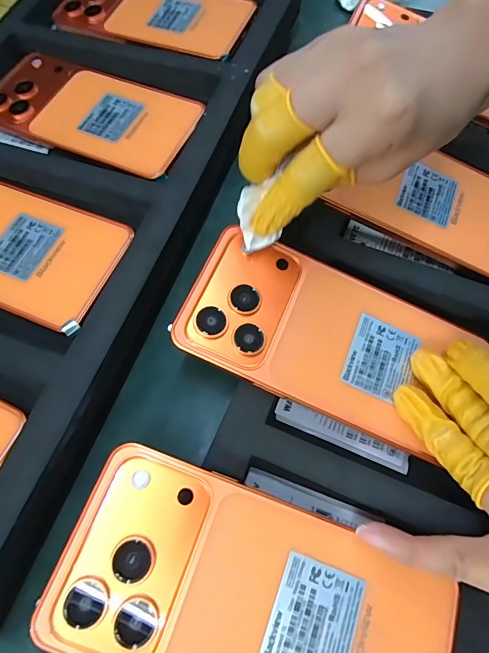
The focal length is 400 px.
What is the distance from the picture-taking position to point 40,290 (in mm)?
237

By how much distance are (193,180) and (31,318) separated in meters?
0.124

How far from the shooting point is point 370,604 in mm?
176

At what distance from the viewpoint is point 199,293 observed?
0.203 meters

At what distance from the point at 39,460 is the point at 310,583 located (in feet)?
0.423

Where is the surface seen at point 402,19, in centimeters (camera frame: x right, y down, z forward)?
(12.3, -23.8, 29.3)

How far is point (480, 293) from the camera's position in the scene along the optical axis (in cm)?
21.9

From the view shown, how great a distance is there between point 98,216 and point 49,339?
83 mm

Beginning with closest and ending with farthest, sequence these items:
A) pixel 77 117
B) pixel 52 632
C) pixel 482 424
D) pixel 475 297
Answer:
pixel 52 632
pixel 482 424
pixel 475 297
pixel 77 117

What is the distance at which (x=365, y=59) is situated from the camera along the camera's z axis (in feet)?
0.495

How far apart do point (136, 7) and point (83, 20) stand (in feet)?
0.147

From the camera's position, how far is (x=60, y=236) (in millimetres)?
250

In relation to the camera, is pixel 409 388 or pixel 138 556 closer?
pixel 138 556

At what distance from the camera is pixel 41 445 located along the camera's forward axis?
0.193 metres

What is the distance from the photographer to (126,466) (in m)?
0.177

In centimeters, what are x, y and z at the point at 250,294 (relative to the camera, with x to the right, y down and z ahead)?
(0.3, -1.7, 20.5)

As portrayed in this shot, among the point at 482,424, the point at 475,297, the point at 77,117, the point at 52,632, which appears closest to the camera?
the point at 52,632

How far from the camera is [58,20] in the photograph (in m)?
0.328

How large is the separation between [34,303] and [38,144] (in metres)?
0.135

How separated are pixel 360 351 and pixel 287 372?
4.2cm

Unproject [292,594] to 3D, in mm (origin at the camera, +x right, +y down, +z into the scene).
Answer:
(20, 109, 172)

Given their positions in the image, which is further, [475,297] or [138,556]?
[475,297]

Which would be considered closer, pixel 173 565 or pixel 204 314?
pixel 173 565
